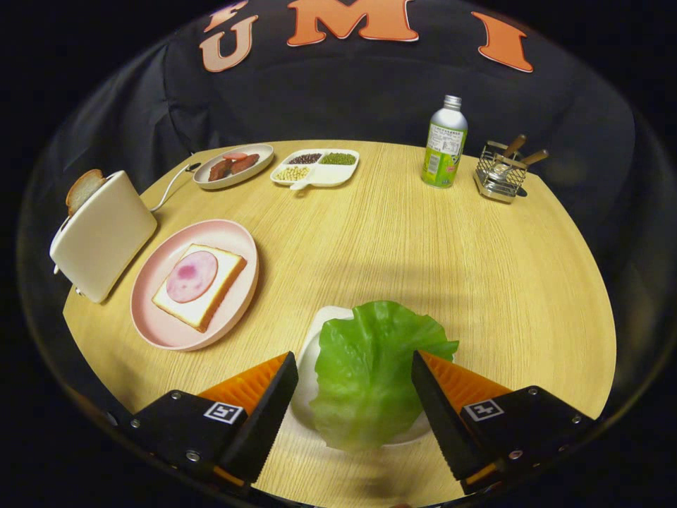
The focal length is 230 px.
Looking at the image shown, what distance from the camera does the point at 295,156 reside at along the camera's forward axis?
1.614 ft

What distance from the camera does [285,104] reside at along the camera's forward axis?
0.62 meters

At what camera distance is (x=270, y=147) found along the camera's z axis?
1.692 feet

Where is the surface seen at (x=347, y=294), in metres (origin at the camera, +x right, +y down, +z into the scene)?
(0.009, 0.050, 0.248)

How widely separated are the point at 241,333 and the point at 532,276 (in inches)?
14.79

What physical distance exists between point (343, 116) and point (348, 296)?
650 millimetres

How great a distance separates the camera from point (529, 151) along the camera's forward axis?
454 mm

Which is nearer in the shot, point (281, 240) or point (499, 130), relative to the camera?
point (281, 240)

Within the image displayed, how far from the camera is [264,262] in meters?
0.29

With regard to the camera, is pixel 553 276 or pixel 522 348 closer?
pixel 522 348

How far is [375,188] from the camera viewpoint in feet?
1.26

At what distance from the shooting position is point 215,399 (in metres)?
0.07

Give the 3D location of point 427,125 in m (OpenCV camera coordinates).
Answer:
(0.243, -0.427, 0.534)

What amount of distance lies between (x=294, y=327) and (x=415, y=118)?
664mm

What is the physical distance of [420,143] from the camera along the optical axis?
0.59 meters

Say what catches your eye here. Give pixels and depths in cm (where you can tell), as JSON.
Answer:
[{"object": "pink plate", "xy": [159, 324]}, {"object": "bread slice", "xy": [84, 189]}, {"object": "small white tray", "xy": [307, 365], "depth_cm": 17.1}, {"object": "green-labelled bottle", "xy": [445, 145], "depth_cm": 30.6}, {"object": "green lettuce leaf", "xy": [370, 374], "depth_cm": 13.3}, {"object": "cream toaster", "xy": [101, 243]}]

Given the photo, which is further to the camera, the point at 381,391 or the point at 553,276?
the point at 553,276

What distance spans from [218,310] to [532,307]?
37.3 cm
